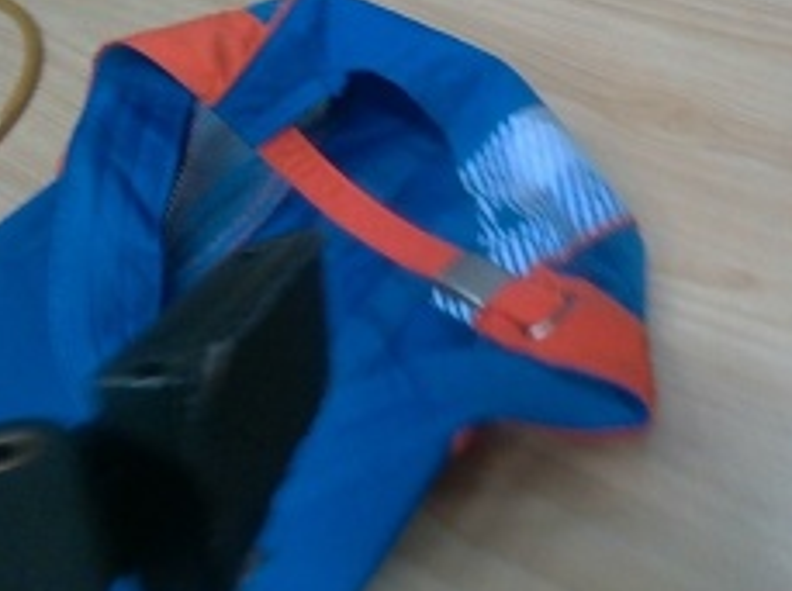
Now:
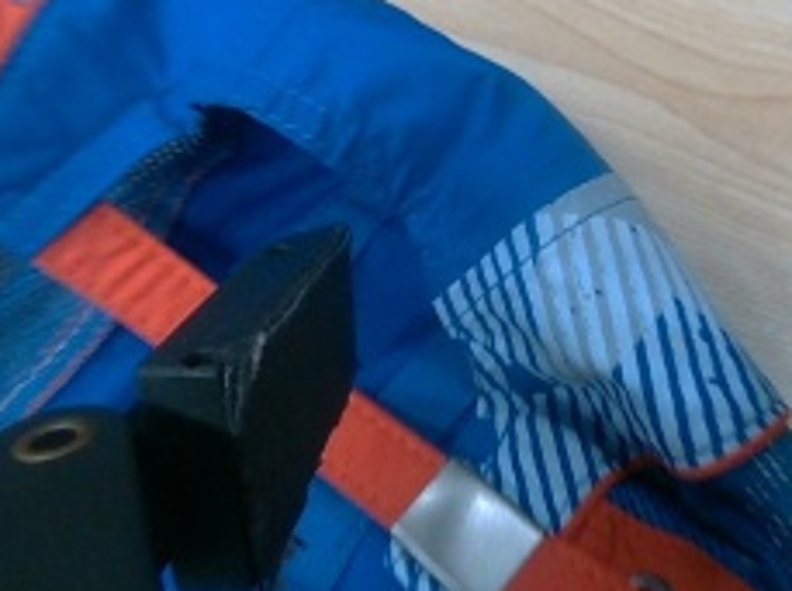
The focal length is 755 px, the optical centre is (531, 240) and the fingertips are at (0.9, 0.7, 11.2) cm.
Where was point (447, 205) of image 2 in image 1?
[469, 121]
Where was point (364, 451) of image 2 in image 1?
[420, 247]
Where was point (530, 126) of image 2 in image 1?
[509, 84]
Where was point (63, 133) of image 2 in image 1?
[279, 87]
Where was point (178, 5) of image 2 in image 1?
[338, 31]
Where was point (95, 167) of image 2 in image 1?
[291, 105]
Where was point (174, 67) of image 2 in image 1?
[333, 58]
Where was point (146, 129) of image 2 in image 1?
[315, 90]
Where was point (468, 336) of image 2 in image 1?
[476, 191]
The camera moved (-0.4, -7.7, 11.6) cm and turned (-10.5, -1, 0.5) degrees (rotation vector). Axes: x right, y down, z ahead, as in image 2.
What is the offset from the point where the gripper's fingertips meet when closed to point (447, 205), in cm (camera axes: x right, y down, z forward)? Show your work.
Same point in image 1: (469, 121)
Lens distortion: small
Corrected for the turn = (469, 121) rotated by (10.5, 1, -0.5) degrees = (478, -26)
Parallax in y = -26 − 205 = -231 px
Pixels from centre = -26 − 240 = -266 px
Depth = (focal length × move down − pixels from centre × move ahead) / parallax = (755 × (-7.7) − (-266) × 11.6) / (-231) = (-5813.5 − (-3085.6)) / (-231) = -2727.9 / (-231) = 11.8 cm
Right of the camera = (x − centre x) × depth / focal length = (447 − 531) × 11.8 / 755 = -1.3 cm
Down from the camera = (y − centre y) × depth / focal length = (205 − 240) × 11.8 / 755 = -0.5 cm
Offset = (right, down, depth) − fingertips = (-1.3, -0.5, 11.8) − (0.9, 0.7, 11.2) = (-2.2, -1.2, 0.6) cm
If I closed now, would that point be between the fingertips? maybe
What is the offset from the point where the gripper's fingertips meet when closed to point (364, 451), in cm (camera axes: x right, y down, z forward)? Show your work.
Same point in image 1: (420, 247)
Lens distortion: small
Corrected for the turn = (420, 247) rotated by (10.5, 1, -0.5) degrees = (431, 108)
Parallax in y = 108 − 451 = -343 px
Pixels from centre = 108 − 240 = -132 px
Depth = (focal length × move down − pixels from centre × move ahead) / parallax = (755 × (-7.7) − (-132) × 11.6) / (-343) = (-5813.5 − (-1531.2)) / (-343) = -4282.3 / (-343) = 12.5 cm
Right of the camera = (x − centre x) × depth / focal length = (364 − 531) × 12.5 / 755 = -2.8 cm
Down from the camera = (y − centre y) × depth / focal length = (451 − 240) × 12.5 / 755 = 3.5 cm
Offset = (right, down, depth) − fingertips = (-2.8, 3.5, 12.5) − (0.9, 0.7, 11.2) = (-3.7, 2.8, 1.3) cm
If I closed now, would that point be between the fingertips? no
